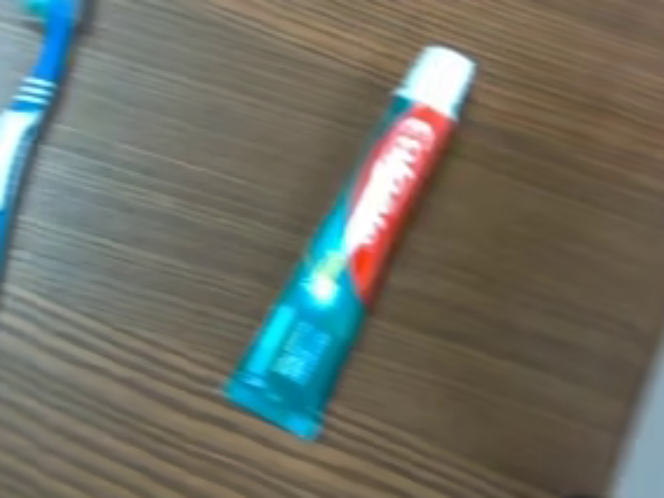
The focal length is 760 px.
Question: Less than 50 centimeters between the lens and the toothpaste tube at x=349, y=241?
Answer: yes

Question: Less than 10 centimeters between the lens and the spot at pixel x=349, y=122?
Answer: no

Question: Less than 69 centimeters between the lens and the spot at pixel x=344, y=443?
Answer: yes

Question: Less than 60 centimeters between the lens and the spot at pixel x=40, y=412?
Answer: yes

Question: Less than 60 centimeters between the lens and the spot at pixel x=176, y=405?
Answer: yes

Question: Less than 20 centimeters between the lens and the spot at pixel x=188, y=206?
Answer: no

